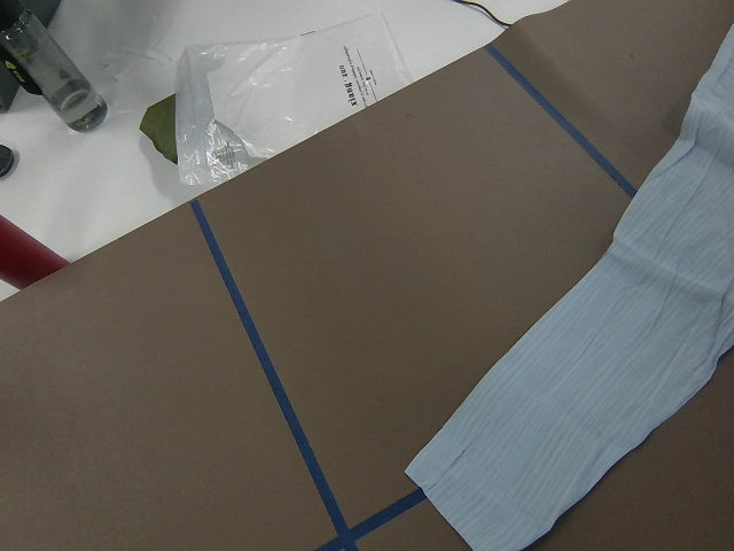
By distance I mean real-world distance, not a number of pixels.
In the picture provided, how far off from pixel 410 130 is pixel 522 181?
5.63 inches

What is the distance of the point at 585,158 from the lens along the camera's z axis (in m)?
0.561

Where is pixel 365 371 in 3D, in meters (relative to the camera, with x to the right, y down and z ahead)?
(-0.002, 0.087, 0.502)

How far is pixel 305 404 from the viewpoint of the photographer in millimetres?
498

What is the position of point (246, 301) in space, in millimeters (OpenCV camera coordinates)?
(-126, 23, 553)

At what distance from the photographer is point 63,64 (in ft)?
2.554

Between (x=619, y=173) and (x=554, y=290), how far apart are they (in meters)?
0.151

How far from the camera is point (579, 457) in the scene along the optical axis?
44.1cm

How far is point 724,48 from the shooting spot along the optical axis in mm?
593

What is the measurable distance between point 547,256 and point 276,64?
53.3cm

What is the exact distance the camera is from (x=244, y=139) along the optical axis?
73.4cm

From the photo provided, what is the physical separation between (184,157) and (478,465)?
1.732 feet

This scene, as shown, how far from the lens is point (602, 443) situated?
443 mm

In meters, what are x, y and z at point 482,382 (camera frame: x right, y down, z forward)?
(0.103, 0.094, 0.480)

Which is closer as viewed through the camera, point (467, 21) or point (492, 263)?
point (492, 263)

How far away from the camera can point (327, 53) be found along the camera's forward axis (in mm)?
827

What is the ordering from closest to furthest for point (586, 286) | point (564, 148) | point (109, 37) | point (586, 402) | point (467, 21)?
point (586, 402) → point (586, 286) → point (564, 148) → point (467, 21) → point (109, 37)

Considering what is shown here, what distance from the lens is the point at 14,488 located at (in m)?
0.507

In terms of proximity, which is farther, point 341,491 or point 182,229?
point 182,229

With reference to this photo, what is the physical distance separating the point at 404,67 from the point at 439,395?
52.3 cm

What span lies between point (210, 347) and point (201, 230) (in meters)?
0.142

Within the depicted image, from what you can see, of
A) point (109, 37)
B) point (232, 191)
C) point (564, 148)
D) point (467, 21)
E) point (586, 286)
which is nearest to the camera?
point (586, 286)

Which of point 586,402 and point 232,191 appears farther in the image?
point 232,191
